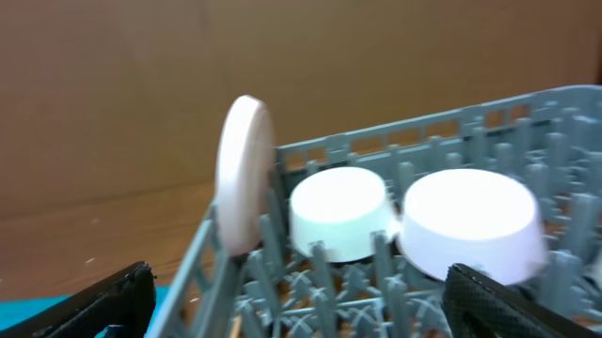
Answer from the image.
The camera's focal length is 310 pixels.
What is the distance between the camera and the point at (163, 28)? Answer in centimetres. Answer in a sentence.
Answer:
The depth is 53.8 centimeters.
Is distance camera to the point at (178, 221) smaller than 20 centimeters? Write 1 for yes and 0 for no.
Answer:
0
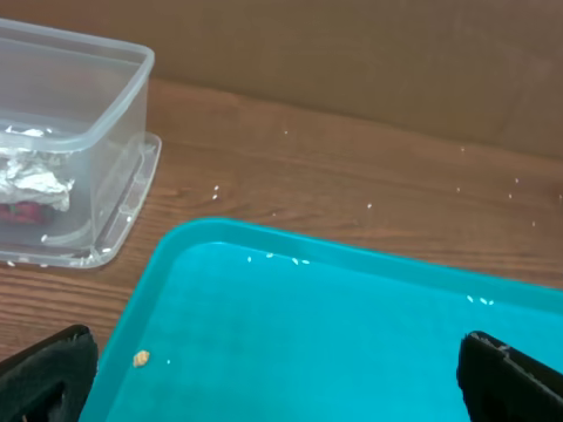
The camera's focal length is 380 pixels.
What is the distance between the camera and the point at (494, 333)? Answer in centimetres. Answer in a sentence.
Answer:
The depth is 30.1 centimeters.
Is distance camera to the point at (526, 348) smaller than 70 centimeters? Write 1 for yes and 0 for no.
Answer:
1
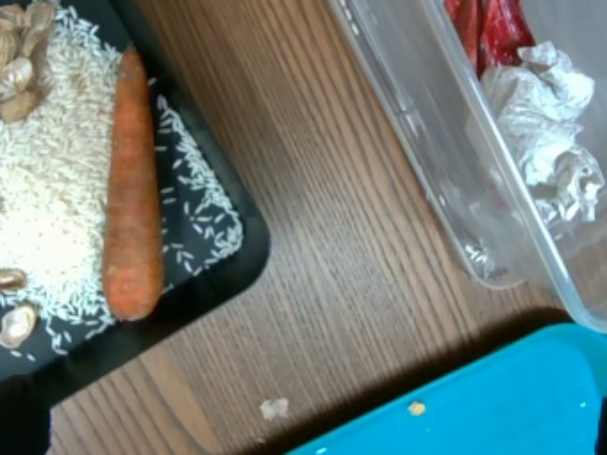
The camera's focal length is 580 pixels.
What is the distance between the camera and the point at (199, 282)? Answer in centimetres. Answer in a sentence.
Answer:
The depth is 30.6 centimeters.
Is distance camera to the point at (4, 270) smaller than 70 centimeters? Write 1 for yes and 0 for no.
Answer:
1
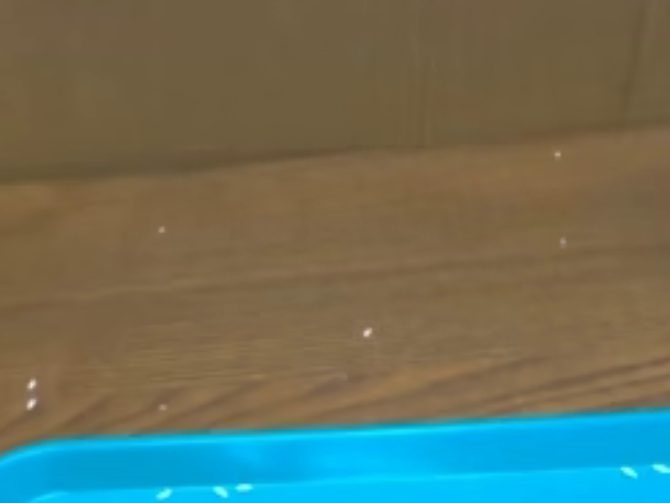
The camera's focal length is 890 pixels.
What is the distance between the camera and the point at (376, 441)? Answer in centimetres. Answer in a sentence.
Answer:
The depth is 34.6 centimeters.
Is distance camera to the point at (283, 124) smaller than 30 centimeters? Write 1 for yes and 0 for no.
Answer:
0
